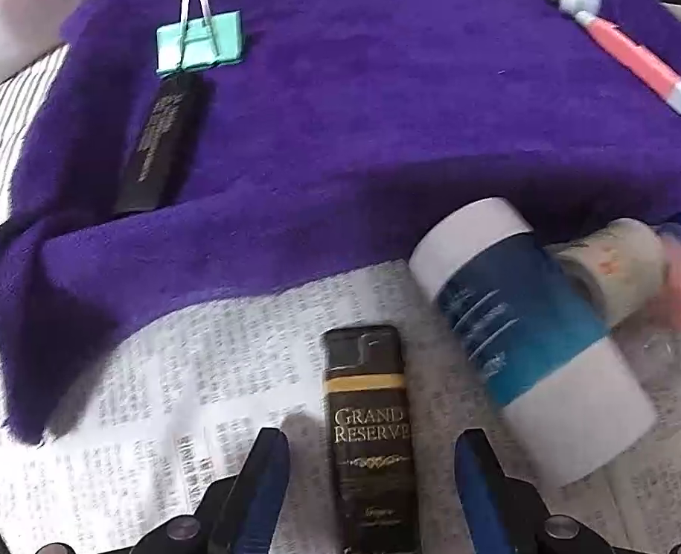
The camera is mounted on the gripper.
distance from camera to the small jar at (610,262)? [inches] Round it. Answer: 4 in
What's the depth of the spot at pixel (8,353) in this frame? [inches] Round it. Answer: 4 in
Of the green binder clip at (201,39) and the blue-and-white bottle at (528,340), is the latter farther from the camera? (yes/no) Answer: no
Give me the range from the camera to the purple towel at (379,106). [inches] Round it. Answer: 7 in
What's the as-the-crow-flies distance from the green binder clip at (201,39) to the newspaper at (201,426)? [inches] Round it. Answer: 7 in
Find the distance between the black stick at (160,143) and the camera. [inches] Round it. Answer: 6 in
